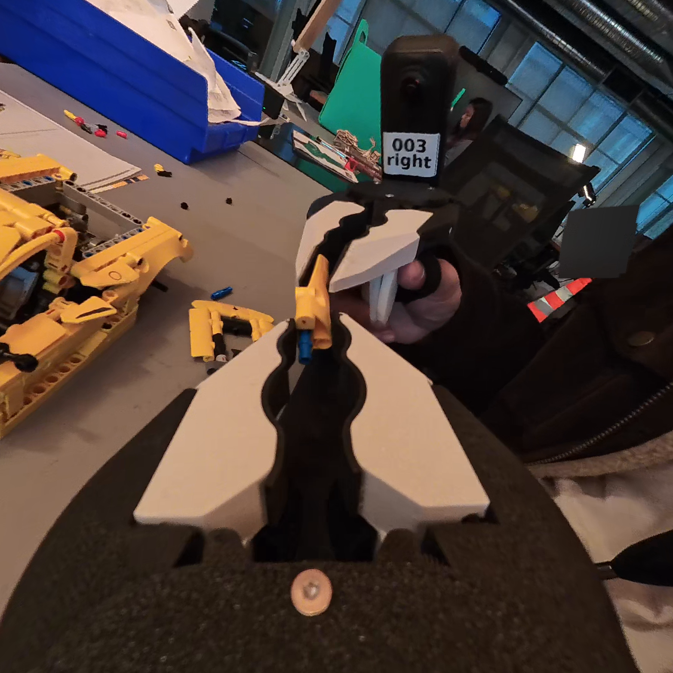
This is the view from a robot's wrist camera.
0.48 metres: is pixel column 124, row 361 farther than that from the camera?
nope
Say how far pixel column 612, row 570 is from pixel column 124, row 361. Measure in m. Leave out the unit.
0.31
Hey, which is nearer the camera, pixel column 458, row 122 or pixel column 239, row 29?
pixel column 458, row 122
